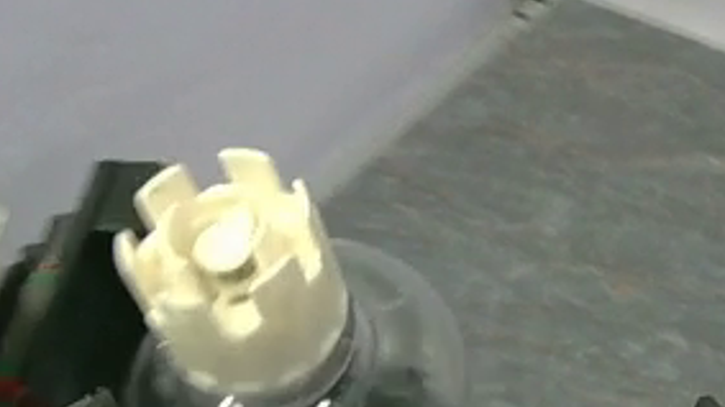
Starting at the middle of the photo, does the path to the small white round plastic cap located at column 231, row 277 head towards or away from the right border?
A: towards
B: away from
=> B
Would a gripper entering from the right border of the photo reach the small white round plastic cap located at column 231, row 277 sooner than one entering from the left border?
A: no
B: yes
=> A
